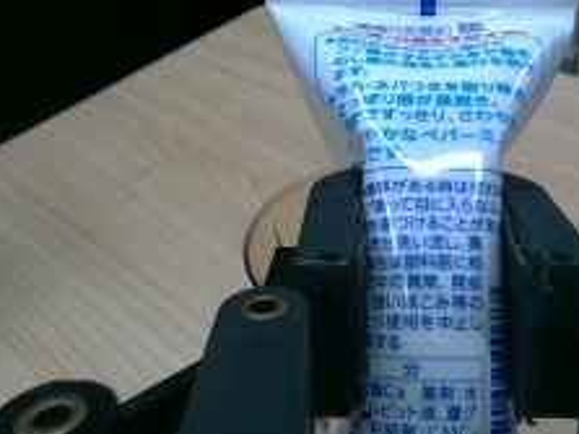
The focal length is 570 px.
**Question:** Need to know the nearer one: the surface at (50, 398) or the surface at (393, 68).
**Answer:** The surface at (50, 398).

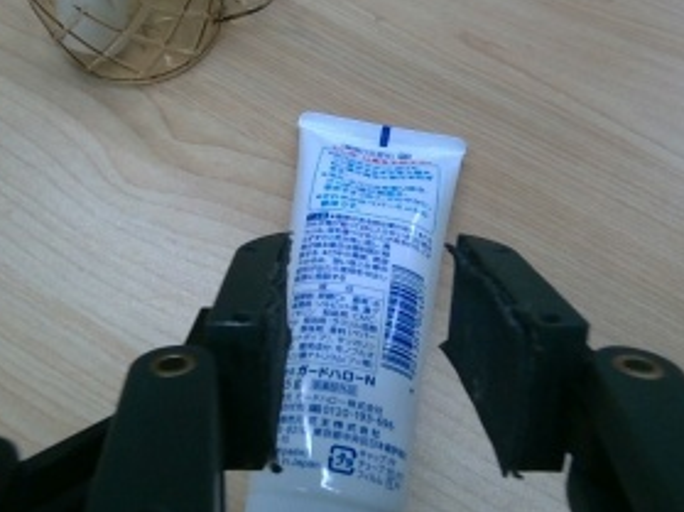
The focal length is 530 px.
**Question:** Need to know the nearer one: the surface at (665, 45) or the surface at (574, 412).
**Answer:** The surface at (574, 412).

